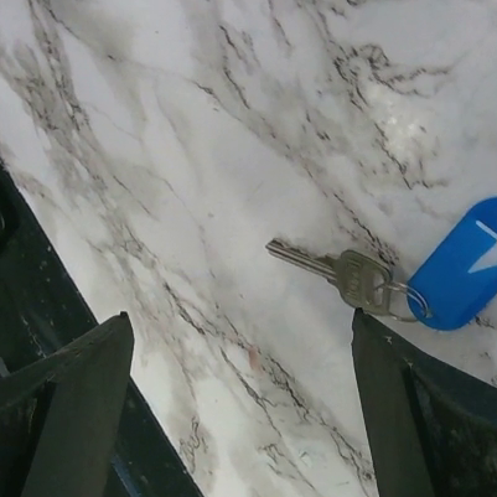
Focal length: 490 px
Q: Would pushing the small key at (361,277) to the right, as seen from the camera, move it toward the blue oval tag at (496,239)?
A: Yes
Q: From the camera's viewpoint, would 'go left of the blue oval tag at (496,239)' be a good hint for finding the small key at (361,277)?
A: Yes
